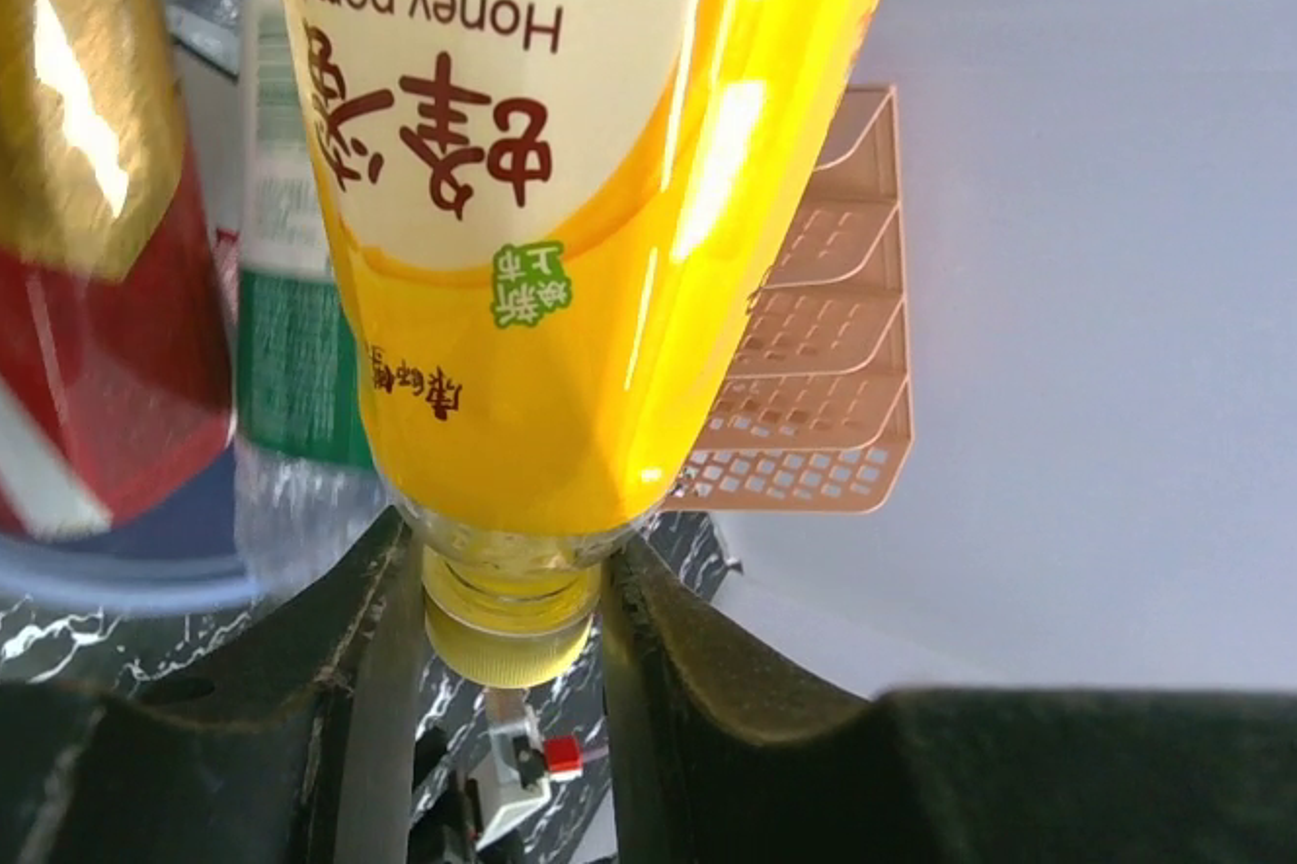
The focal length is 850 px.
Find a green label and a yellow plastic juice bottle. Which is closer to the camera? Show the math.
Green label: pixel (295, 367), depth ≈ 16.9 cm
Yellow plastic juice bottle: pixel (572, 82), depth ≈ 6.8 cm
Comparison: 6.8 < 16.9
Closer: yellow plastic juice bottle
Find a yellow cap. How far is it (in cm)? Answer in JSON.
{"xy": [508, 625], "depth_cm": 11.4}
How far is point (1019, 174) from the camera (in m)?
0.528
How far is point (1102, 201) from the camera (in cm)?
51.1
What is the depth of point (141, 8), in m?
0.136
